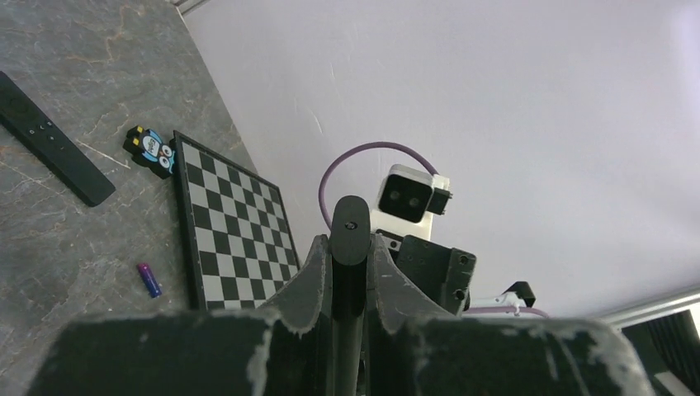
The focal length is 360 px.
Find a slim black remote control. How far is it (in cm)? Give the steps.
Pixel: (25, 120)
Edge pixels: (34, 154), (59, 129)
Size in the image = √((59 − 34)² + (154 − 129)²) = 35 px
Physical size ≈ 3.7 cm
Distance from the camera = focal length × physical size ÷ size in the image = 360 × 3.7 ÷ 35 = 38.1 cm
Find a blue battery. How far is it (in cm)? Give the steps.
Pixel: (144, 270)
Edge pixels: (141, 263), (157, 295)
Size in the image = √((157 − 141)² + (295 − 263)²) = 36 px
Physical size ≈ 4.2 cm
Distance from the camera = focal length × physical size ÷ size in the image = 360 × 4.2 ÷ 36 = 42.0 cm
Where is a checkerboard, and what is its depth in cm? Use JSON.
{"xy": [237, 237], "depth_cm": 59.0}
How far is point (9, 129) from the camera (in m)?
0.339
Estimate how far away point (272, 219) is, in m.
0.733
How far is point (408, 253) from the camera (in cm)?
30.1
